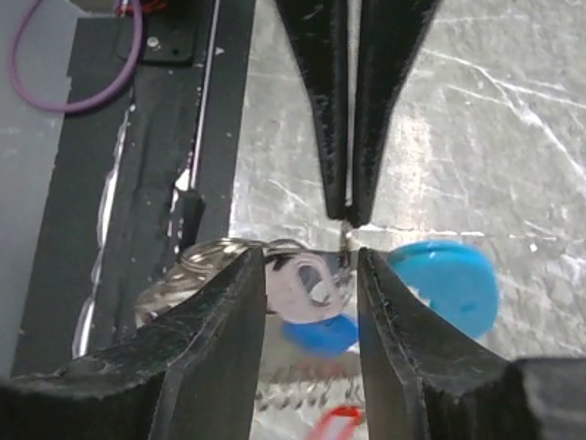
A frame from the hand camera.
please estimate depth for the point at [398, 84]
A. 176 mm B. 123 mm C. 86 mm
B.
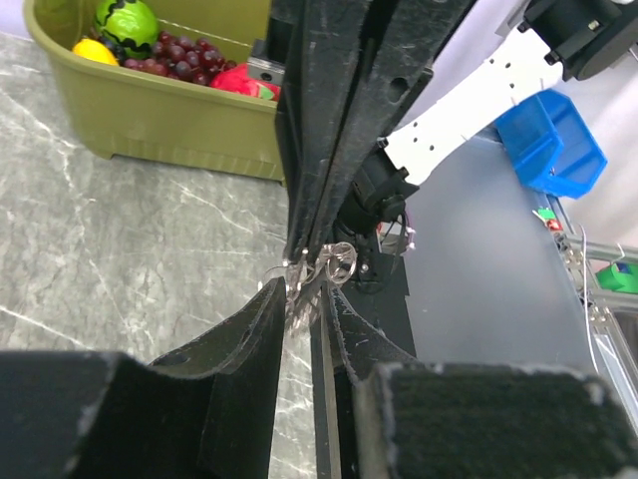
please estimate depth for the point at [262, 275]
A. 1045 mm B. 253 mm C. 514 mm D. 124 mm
C.
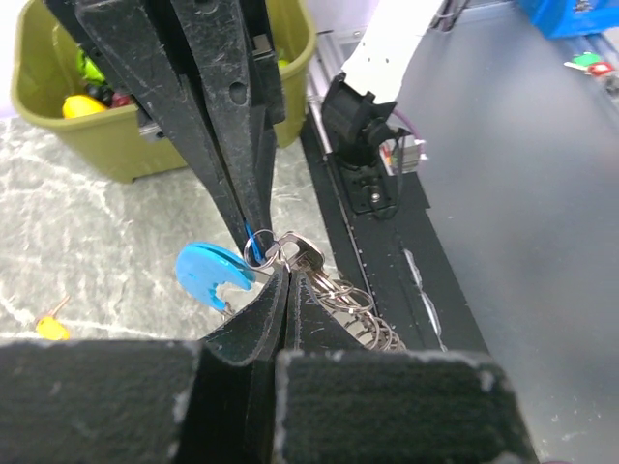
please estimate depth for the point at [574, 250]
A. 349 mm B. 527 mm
B.
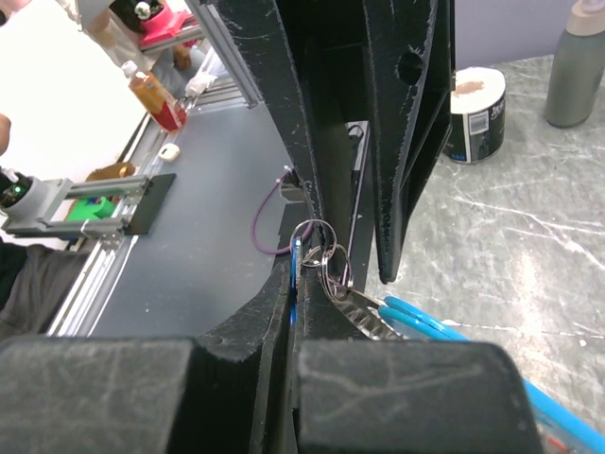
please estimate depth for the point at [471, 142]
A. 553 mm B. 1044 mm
A.
